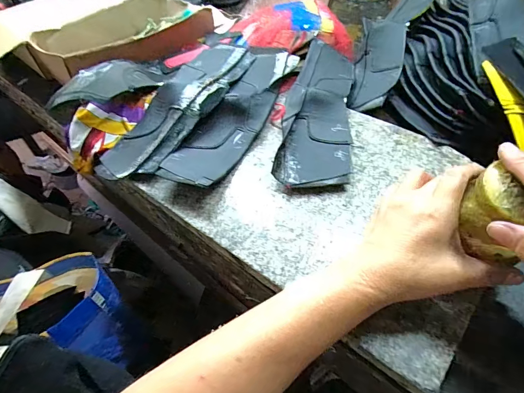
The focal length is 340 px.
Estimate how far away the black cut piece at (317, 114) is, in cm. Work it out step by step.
Opposite edges: (320, 40), (293, 187)
Real size ≈ 20.4 cm
Apparent size = √((320 - 293)² + (187 - 40)²) = 149 px
Distance from the camera = focal length · real size / apparent size = 340 · 20.4 / 149 = 46.6 cm
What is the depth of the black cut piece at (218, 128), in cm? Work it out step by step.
Opposite edges: (295, 55), (180, 183)
Real size ≈ 23.6 cm
Apparent size = √((295 - 180)² + (183 - 55)²) = 172 px
Distance from the camera = focal length · real size / apparent size = 340 · 23.6 / 172 = 46.7 cm
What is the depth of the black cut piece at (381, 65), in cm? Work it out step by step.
Opposite edges: (384, 19), (365, 111)
Real size ≈ 14.0 cm
Apparent size = √((384 - 365)² + (111 - 19)²) = 94 px
Distance from the camera = focal length · real size / apparent size = 340 · 14.0 / 94 = 50.6 cm
